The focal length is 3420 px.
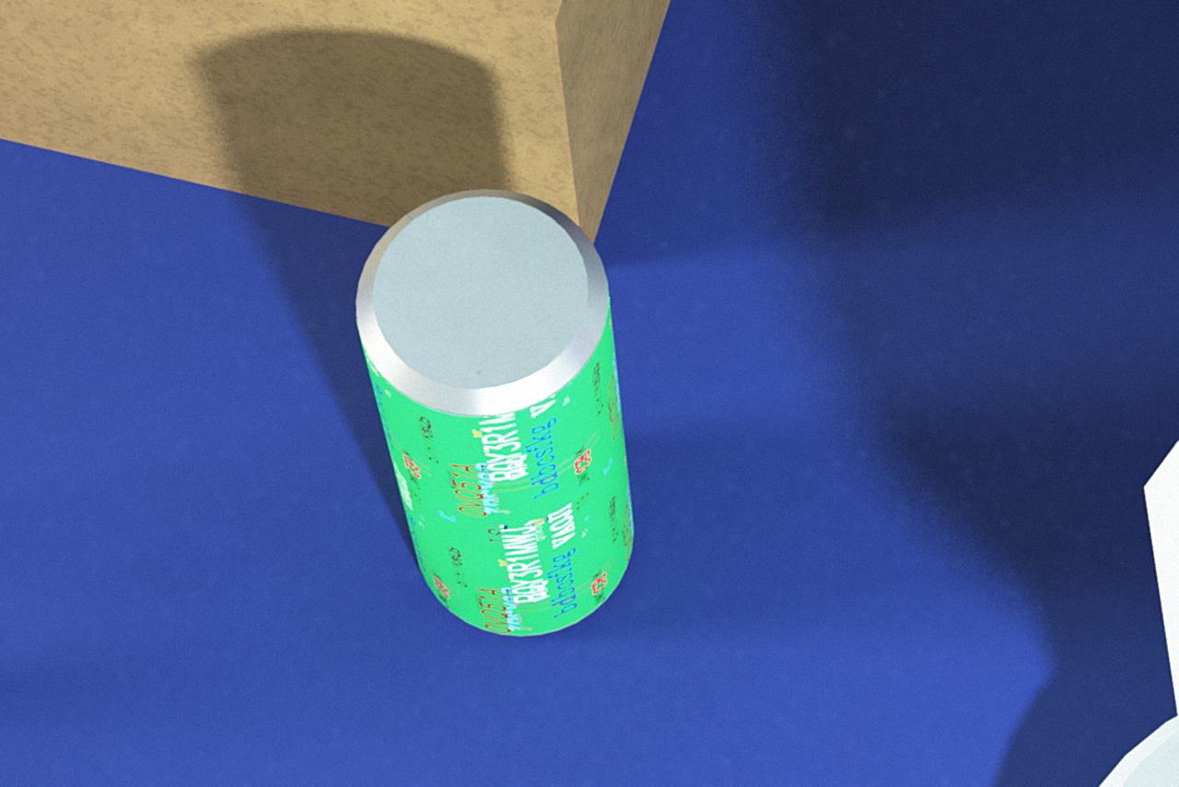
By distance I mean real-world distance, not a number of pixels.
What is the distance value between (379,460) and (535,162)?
0.282 ft

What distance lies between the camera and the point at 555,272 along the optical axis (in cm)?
71.4

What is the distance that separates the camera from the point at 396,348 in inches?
27.89

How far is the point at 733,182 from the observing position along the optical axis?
2.865 ft

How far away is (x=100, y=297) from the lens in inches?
34.21

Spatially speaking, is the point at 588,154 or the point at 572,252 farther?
the point at 588,154

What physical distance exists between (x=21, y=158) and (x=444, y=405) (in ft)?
0.740

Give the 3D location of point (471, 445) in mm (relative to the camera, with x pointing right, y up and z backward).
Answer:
(-25, -11, -720)

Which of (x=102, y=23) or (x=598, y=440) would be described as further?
(x=102, y=23)

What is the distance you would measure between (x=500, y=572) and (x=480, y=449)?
0.226ft

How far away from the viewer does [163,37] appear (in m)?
0.814

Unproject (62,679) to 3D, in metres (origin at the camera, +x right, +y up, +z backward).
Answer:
(-0.127, -0.069, -0.825)

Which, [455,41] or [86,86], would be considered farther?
[86,86]

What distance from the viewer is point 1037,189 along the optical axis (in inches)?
34.17

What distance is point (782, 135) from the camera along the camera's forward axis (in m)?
0.878

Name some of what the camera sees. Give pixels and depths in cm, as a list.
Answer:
- can (501, 407): 70.5 cm

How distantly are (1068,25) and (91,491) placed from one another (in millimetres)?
278

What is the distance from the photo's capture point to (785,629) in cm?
82.1
